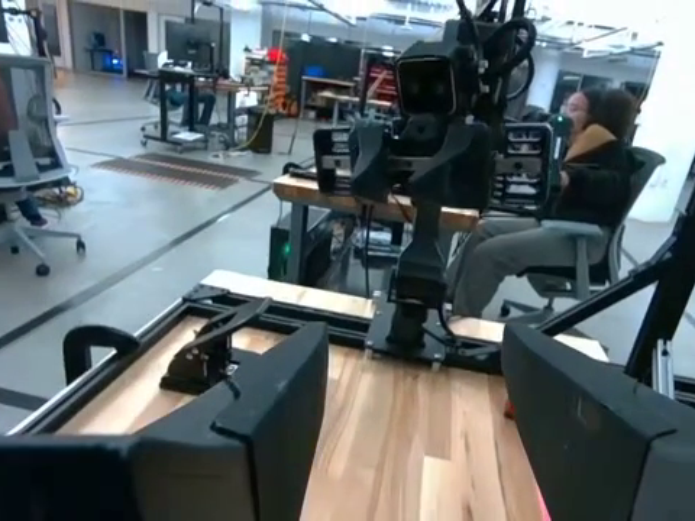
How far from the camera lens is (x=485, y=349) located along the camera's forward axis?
73.4cm

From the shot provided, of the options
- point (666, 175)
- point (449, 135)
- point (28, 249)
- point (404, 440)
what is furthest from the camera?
point (666, 175)

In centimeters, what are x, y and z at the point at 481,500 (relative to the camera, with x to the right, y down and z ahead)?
(14.6, 26.1, 49.6)

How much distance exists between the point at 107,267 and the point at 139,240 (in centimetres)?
43.9

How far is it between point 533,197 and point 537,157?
31 millimetres

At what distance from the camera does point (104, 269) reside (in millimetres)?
2913

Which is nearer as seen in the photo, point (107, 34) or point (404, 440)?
point (404, 440)

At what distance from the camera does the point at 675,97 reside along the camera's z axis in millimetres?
4153

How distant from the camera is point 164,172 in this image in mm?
4995

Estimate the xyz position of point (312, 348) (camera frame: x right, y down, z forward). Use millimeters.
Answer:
(-7, 17, 90)

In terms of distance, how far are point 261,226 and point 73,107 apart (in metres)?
3.50

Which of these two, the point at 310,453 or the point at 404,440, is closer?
the point at 310,453

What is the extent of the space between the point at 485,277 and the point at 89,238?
277.7cm

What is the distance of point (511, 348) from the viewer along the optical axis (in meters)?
0.10

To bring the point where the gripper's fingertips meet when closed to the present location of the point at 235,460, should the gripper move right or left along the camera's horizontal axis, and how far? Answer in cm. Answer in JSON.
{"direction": "left", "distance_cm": 3.1}

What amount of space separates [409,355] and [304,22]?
17.233 ft

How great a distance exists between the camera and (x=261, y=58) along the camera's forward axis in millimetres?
5200

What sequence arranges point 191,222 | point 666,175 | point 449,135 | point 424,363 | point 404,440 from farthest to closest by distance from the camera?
point 666,175 → point 191,222 → point 424,363 → point 404,440 → point 449,135

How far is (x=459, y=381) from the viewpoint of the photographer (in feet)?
2.28

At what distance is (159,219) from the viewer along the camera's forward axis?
379.3 centimetres

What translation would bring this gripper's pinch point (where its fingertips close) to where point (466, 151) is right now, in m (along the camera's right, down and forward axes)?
(0.067, -0.097, 0.218)

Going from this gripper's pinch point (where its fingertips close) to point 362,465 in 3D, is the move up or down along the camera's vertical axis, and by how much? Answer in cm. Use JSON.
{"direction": "down", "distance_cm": 21.3}

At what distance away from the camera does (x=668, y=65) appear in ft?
13.50

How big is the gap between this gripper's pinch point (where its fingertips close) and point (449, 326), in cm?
71.2

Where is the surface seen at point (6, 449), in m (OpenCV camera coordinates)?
(-0.026, 0.014, 0.037)

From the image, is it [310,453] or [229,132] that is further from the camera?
[229,132]

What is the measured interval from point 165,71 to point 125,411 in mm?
5567
